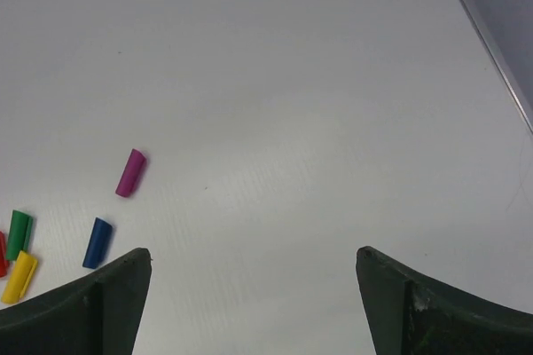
If a push sent the yellow cap at pixel (25, 265) sliding away from the purple cap at pixel (137, 160), which direction would it head from the camera's viewpoint, left or right?
a. right
b. left
-> b
Suppose you trimmed away the right half of the picture. Would most of the blue cap at pixel (102, 231) remain?
a. yes
b. no
-> a
If a hook dragged the purple cap at pixel (137, 160) horizontally until it reached the nearer side edge of the picture, would it move right or left?
a. right
b. left
-> b
